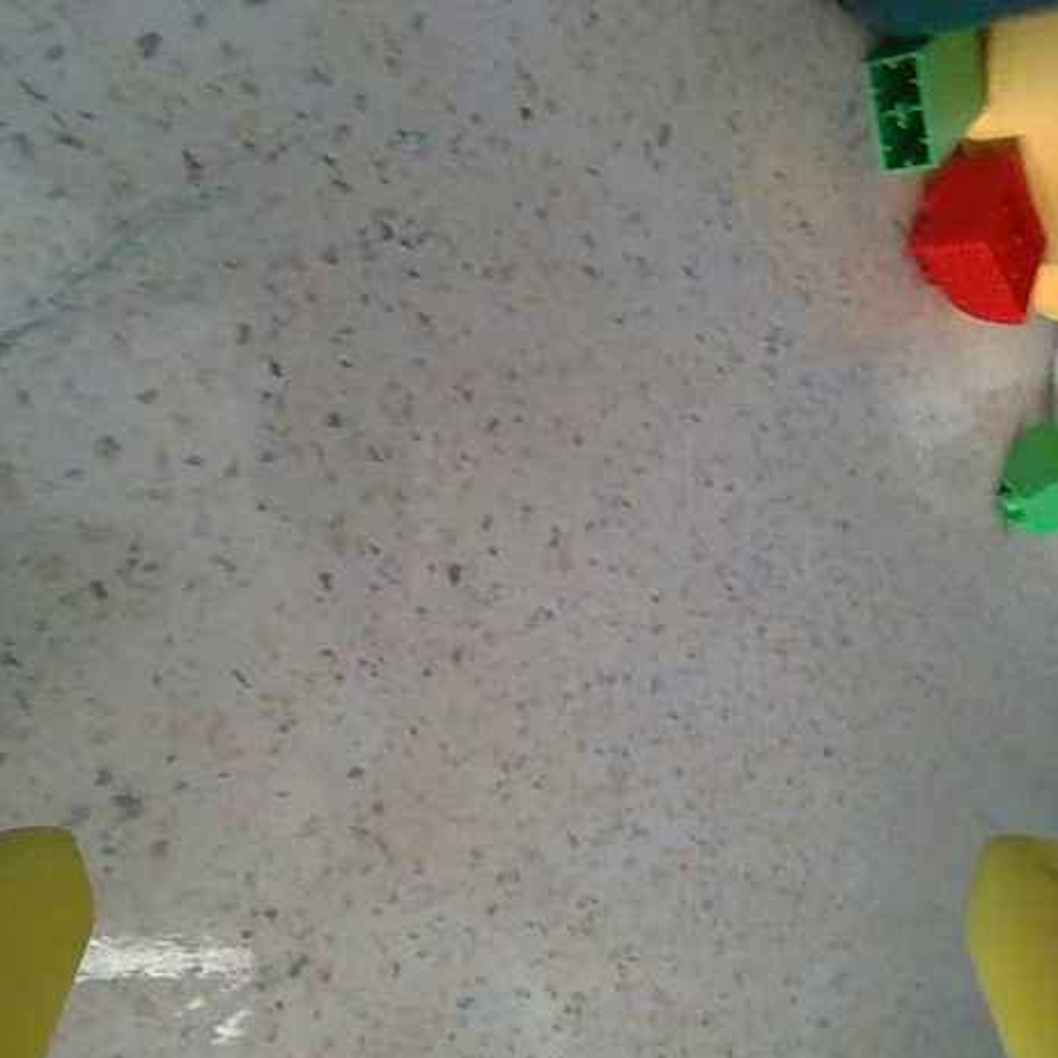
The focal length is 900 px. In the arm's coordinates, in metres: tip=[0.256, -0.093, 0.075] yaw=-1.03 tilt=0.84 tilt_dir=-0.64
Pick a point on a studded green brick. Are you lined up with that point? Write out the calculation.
Studded green brick: pixel (916, 104)
Where the gripper would land if it went straight down: (224, 716)
Offset right in the picture ≈ 0.201 m
Offset up in the picture ≈ 0.125 m
Picture right, in the arm's axes = (cos(yaw), sin(yaw)) = (cos(-1.03), sin(-1.03)) = (0.515, -0.857)
Picture up, in the arm's axes = (-sin(yaw), cos(yaw)) = (0.857, 0.515)
Move = offset right * picture right + offset up * picture up = 0.201 * (0.515, -0.857) + 0.125 * (0.857, 0.515) = (0.211, -0.108) m
Target = tip + move = (0.256, -0.093) + (0.211, -0.108) = (0.467, -0.201) m
Distance to move = sqrt(0.211^2 + (-0.108)^2) = 0.237 m
Lined up (within 0.02 m)? 0.237 >= 0.02, so no
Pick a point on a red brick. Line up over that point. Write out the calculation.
Red brick: pixel (978, 230)
Where the gripper would land if it went straight down: (224, 716)
Offset right in the picture ≈ 0.231 m
Offset up in the picture ≈ 0.095 m
Picture right, in the arm's axes = (cos(yaw), sin(yaw)) = (cos(-1.03), sin(-1.03)) = (0.515, -0.857)
Picture up, in the arm's axes = (-sin(yaw), cos(yaw)) = (0.857, 0.515)
Move = offset right * picture right + offset up * picture up = 0.231 * (0.515, -0.857) + 0.095 * (0.857, 0.515) = (0.200, -0.149) m
Target = tip + move = (0.256, -0.093) + (0.200, -0.149) = (0.456, -0.242) m
Distance to move = sqrt(0.200^2 + (-0.149)^2) = 0.249 m
Lined up before the move (within 0.02 m)? 0.249 >= 0.02, so no
